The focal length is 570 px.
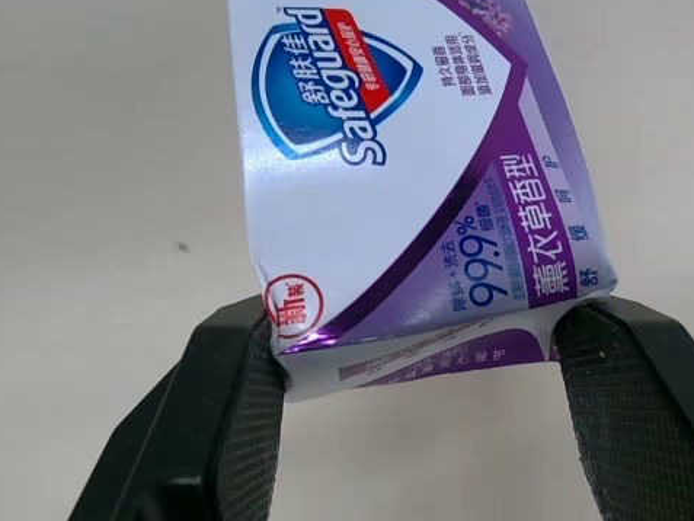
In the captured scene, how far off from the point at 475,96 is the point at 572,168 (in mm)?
22

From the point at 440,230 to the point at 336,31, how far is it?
0.048 m

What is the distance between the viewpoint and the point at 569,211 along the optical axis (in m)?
0.089

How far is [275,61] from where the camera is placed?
10.6cm

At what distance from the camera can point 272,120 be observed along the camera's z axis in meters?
0.099

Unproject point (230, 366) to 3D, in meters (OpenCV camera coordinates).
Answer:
(-0.014, 0.013, 0.071)

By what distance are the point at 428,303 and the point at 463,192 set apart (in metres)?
0.020

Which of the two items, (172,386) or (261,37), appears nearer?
(172,386)

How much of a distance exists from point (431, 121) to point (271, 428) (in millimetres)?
58

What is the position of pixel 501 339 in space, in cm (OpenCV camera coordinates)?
(2.4, 1.2, 8.9)

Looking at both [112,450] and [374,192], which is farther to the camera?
[374,192]

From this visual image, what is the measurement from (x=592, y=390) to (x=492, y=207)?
1.24 inches

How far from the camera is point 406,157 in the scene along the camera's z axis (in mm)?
95

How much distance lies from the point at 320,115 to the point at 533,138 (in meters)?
0.037

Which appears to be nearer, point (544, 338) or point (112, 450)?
point (112, 450)

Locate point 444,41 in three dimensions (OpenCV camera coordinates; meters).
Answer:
(0.019, -0.042, 0.110)

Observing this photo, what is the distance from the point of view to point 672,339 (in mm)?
72

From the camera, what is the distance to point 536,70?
0.350 ft

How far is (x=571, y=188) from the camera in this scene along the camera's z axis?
0.091 metres

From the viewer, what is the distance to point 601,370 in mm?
80

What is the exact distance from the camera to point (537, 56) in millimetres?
109
